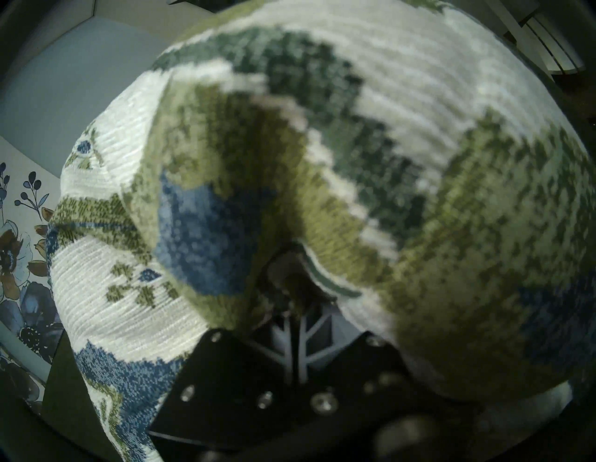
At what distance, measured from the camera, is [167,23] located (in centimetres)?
115.1

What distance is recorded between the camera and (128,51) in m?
1.096

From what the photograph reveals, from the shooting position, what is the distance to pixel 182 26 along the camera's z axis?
3.824ft

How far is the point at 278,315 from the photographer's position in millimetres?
92

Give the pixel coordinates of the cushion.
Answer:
(322, 145)

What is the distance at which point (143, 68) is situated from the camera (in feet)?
3.647
